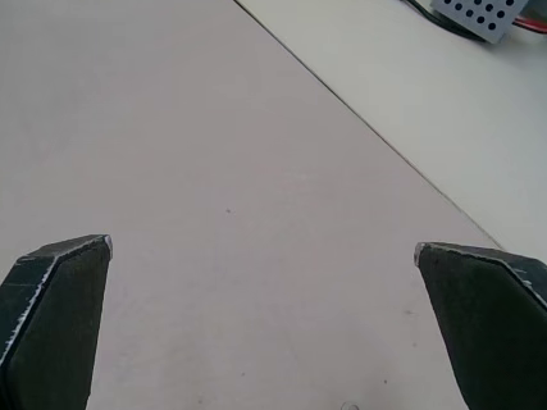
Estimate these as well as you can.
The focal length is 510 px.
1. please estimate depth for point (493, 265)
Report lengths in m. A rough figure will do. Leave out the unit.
0.08
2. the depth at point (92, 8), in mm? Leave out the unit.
331
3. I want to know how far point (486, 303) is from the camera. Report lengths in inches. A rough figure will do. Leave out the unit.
3
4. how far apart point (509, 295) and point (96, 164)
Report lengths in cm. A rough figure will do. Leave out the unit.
23
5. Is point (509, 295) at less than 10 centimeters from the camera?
Yes
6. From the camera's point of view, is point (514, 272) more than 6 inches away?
No
